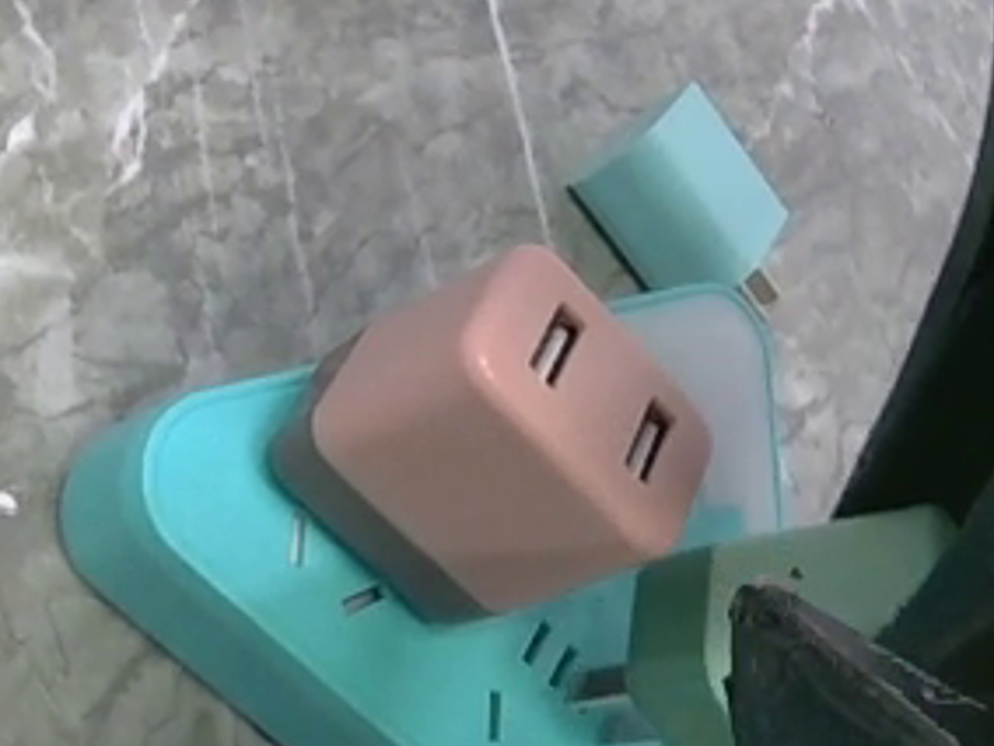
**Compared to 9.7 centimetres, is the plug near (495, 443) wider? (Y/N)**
N.

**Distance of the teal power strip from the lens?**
Roughly 20.3 centimetres.

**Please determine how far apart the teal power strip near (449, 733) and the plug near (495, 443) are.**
Roughly 5.7 centimetres.

